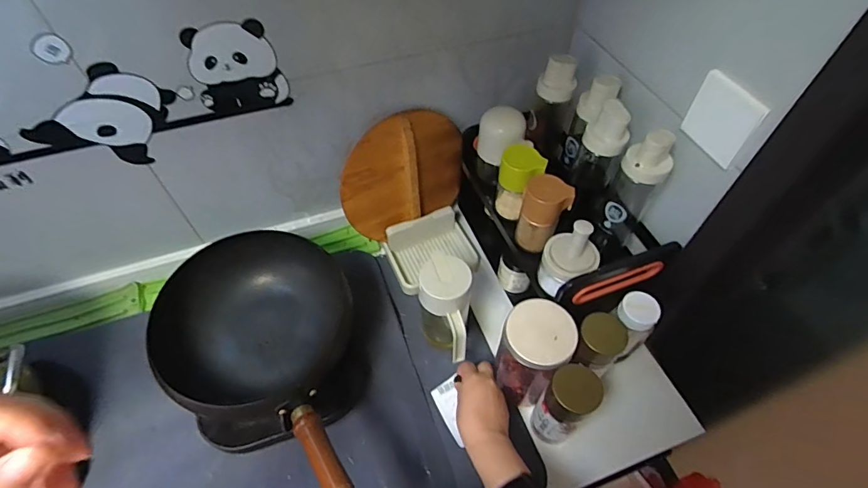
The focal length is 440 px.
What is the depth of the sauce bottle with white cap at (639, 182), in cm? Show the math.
Edge pixels: (669, 130), (598, 248)
True size ≈ 20.3 cm
Size in pixels = √((669 - 598)² + (248 - 130)²) = 138 px
Depth = focal length × true size / size in pixels = 440 × 20.3 / 138 = 64.7 cm
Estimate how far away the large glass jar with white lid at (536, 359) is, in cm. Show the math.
Edge pixels: (530, 298), (530, 406)
True size ≈ 16.2 cm
Size in pixels = 406 - 298 = 108 px
Depth = focal length × true size / size in pixels = 440 × 16.2 / 108 = 66.0 cm
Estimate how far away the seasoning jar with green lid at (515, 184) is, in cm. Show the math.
Edge pixels: (535, 148), (498, 214)
True size ≈ 12.0 cm
Size in pixels = √((535 - 498)² + (214 - 148)²) = 76 px
Depth = focal length × true size / size in pixels = 440 × 12.0 / 76 = 69.5 cm
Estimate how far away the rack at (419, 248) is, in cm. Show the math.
Edge pixels: (391, 267), (467, 236)
True size ≈ 15.8 cm
Size in pixels = √((467 - 391)² + (267 - 236)²) = 82 px
Depth = focal length × true size / size in pixels = 440 × 15.8 / 82 = 84.8 cm
